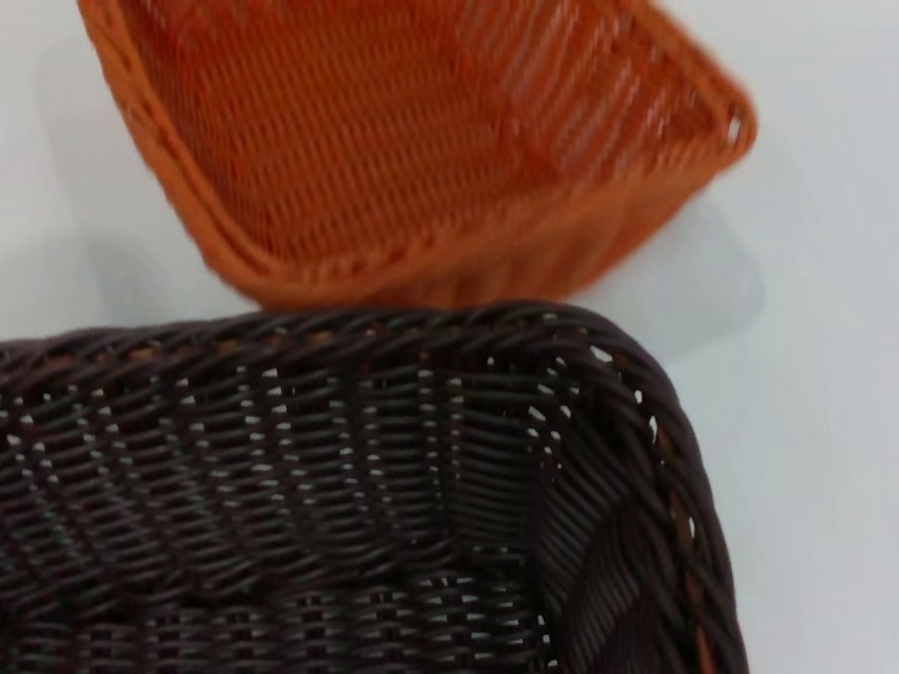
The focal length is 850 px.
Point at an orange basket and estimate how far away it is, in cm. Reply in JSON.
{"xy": [447, 153], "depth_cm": 39.8}
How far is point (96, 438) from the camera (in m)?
0.236
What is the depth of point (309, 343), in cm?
22.7
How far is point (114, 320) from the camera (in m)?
0.349
